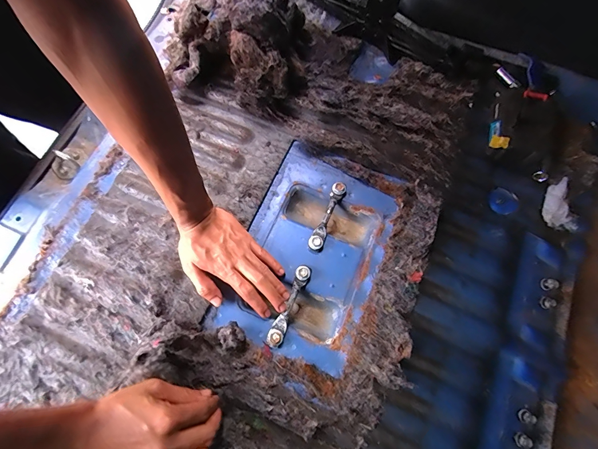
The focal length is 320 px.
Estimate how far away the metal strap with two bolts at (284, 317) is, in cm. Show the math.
Edges: (306, 265), (270, 347)
Real size ≈ 13.0 cm
Size in pixels = sqrt((306 - 270)^2 + (347 - 265)^2) = 90 px
Distance from the camera = focal length * real size / size in pixels = 320 * 13.0 / 90 = 46.2 cm
